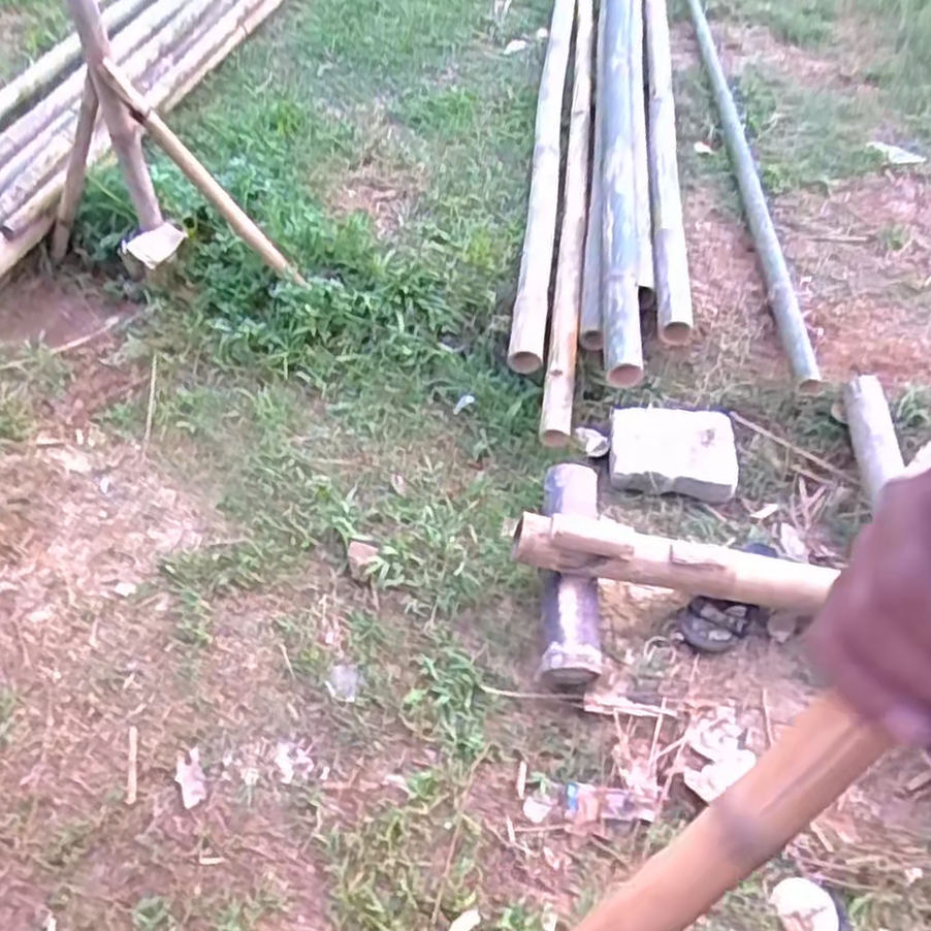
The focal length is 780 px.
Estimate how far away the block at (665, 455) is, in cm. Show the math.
Edges: (608, 455), (736, 455)
True size ≈ 27.2 cm
Size in the image = 736 - 608 = 128 px
Depth = focal length × true size / size in the image = 780 × 27.2 / 128 = 165.8 cm
